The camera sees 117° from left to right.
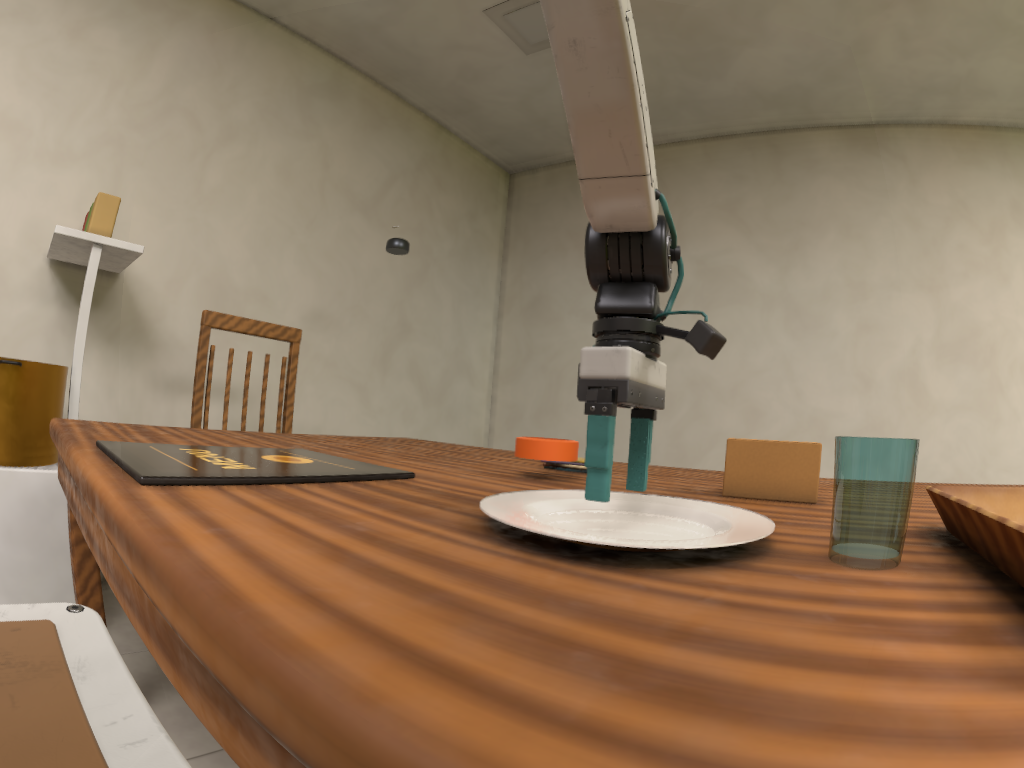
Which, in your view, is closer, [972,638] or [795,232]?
[972,638]

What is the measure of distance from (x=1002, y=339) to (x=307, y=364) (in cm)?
408.6

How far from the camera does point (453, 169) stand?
137.78 inches

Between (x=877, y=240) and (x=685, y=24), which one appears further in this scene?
(x=877, y=240)

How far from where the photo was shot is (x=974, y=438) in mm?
2033

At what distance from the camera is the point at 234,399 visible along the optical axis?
2.194 meters

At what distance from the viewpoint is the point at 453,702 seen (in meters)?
0.146

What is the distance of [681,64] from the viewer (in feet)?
7.908

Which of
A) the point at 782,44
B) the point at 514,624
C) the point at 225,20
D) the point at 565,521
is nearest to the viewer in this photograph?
the point at 514,624

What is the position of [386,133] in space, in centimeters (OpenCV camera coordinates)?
(-82.1, -163.9, 292.7)

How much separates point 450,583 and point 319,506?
0.743 feet

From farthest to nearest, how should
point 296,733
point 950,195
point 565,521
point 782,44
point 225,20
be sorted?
point 950,195, point 782,44, point 225,20, point 565,521, point 296,733

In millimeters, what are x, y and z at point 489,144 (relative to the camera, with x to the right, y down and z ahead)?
(-176, -1878, 3619)

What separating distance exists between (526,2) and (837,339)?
2.603 m

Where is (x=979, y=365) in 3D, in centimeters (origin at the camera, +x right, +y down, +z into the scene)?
(276.7, -10.9, 204.6)

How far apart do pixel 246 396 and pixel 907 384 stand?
339.3 centimetres

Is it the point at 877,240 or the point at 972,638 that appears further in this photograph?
the point at 877,240

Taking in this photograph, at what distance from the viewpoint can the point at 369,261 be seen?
114.05 inches

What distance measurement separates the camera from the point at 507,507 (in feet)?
1.504

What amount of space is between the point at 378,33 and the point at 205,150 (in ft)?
3.936

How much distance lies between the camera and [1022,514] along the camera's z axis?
1.080ft

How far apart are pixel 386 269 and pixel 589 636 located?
304.1cm

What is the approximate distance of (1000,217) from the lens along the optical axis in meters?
1.950
